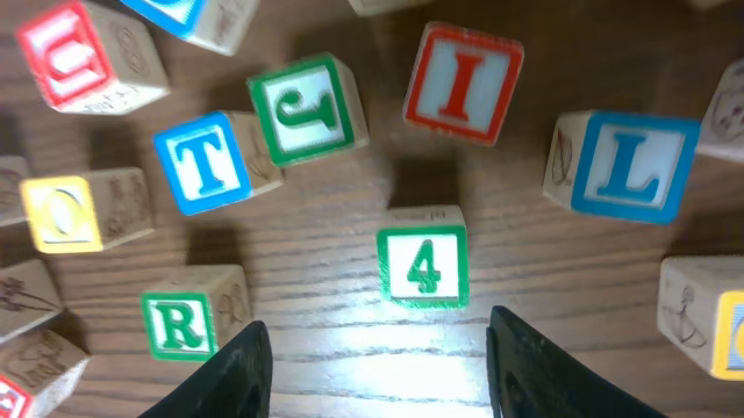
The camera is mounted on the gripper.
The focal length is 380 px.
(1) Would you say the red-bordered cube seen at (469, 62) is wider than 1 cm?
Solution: yes
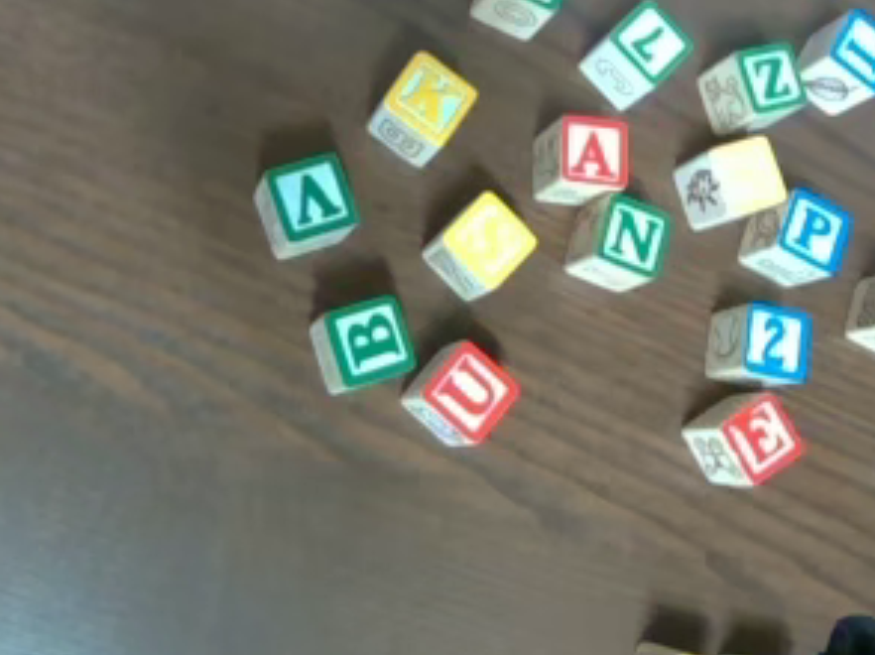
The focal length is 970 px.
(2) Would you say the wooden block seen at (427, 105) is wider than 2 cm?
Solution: yes
